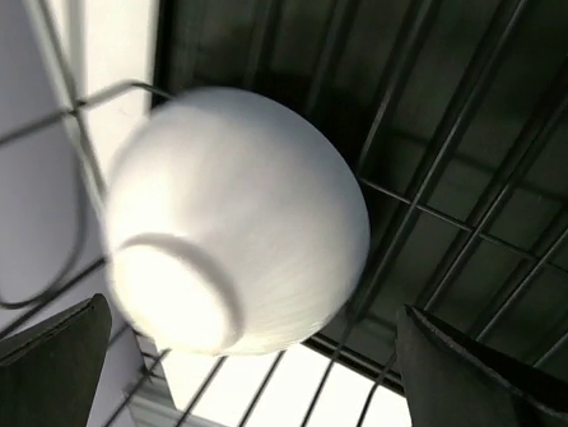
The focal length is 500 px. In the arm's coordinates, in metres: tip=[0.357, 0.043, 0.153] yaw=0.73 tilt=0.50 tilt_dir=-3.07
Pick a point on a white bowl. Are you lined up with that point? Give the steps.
White bowl: at (238, 227)
Going straight down, the gripper lands at: (296, 252)
Offset right in the image ≈ -0.019 m
Offset up in the image ≈ 0.010 m
Image right, in the arm's axes = (cos(yaw), sin(yaw)) = (cos(0.73), sin(0.73)) = (0.745, 0.667)
Image up, in the arm's axes = (-sin(yaw), cos(yaw)) = (-0.667, 0.745)
Move = offset right · image right + offset up · image up = -0.019 · (0.745, 0.667) + 0.010 · (-0.667, 0.745) = (-0.021, -0.005) m
New position = tip + move = (0.357, 0.043) + (-0.021, -0.005) = (0.336, 0.038) m
Length of the move = √((-0.021)² + (-0.005)²) = 0.022 m
Lined up (within 0.02 m)? 0.022 ≥ 0.02, so no
